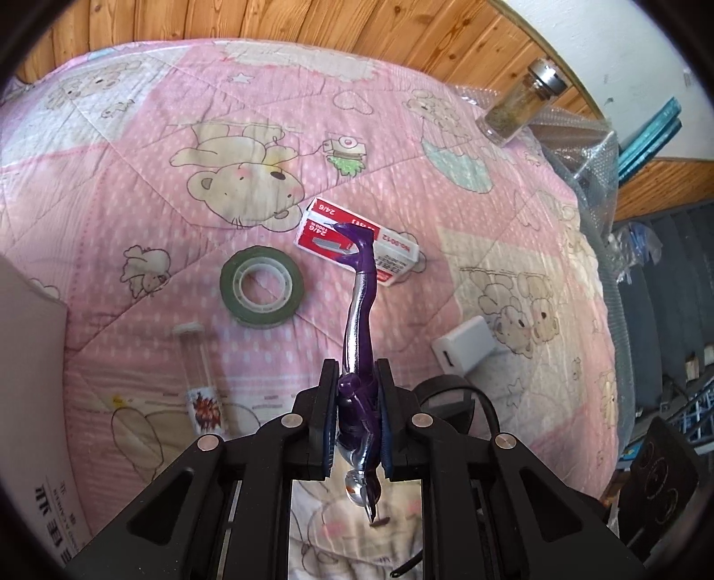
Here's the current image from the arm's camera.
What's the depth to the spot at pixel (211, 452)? Roughly 61mm
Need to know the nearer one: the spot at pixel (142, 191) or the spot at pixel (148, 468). The spot at pixel (148, 468)
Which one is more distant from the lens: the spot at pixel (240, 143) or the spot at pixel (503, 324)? The spot at pixel (503, 324)
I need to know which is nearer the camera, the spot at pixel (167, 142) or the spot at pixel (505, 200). The spot at pixel (167, 142)
